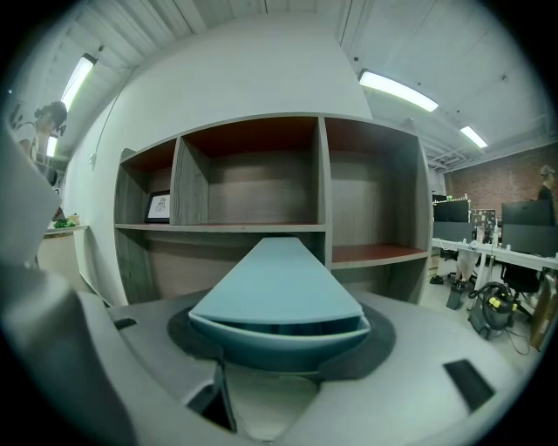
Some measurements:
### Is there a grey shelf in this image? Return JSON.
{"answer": true}

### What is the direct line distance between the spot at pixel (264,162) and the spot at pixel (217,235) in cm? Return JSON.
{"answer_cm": 24.5}

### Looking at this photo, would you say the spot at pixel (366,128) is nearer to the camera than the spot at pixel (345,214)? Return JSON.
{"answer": true}

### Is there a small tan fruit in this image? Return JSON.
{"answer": false}

